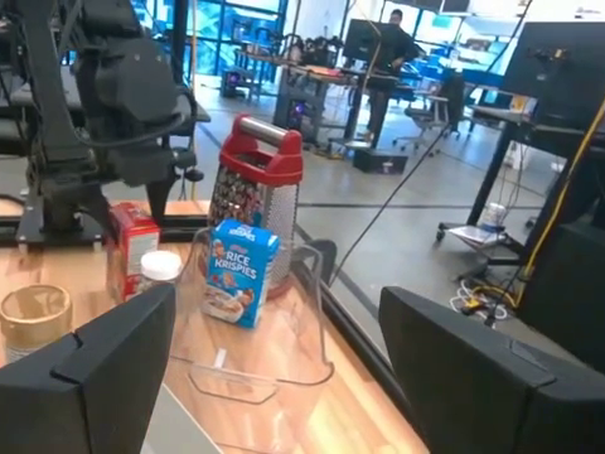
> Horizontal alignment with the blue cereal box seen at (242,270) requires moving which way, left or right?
I'm going with left.
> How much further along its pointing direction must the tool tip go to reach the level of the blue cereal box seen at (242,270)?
363 millimeters.
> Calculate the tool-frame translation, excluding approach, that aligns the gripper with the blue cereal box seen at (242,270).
Go 18 millimeters left and 170 millimeters down.
